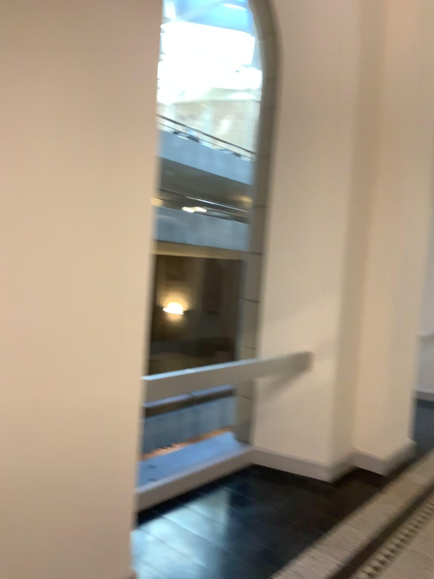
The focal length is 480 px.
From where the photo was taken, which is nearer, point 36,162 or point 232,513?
point 36,162

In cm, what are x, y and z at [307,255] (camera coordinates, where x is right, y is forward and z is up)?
(70, 379, 25)

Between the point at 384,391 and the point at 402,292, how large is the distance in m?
0.83

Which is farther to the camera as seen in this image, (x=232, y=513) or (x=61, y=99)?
(x=232, y=513)

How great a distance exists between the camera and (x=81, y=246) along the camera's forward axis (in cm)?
192

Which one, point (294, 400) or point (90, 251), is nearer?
point (90, 251)

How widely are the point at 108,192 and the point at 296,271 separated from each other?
2131 millimetres

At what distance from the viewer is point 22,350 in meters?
1.76

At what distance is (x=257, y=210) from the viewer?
399 cm

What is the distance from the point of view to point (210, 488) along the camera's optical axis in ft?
11.1

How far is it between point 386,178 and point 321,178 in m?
0.61

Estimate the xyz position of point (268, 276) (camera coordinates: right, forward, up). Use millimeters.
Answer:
(413, 3908, 96)

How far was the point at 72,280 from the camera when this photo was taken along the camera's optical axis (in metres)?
1.90

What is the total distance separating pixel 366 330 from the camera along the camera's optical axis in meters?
4.01

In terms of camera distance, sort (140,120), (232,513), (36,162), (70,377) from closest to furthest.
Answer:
1. (36,162)
2. (70,377)
3. (140,120)
4. (232,513)

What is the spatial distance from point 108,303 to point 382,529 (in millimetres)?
2269

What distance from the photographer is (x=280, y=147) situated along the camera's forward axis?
387 centimetres

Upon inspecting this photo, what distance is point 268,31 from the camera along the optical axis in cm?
389

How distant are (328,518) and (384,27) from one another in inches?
148

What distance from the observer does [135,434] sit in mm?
2191

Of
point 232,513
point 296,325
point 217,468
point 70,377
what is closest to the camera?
point 70,377

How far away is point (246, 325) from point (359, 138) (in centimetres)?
174

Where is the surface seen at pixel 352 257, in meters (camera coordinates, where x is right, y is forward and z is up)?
(1.09, 3.92, 0.24)
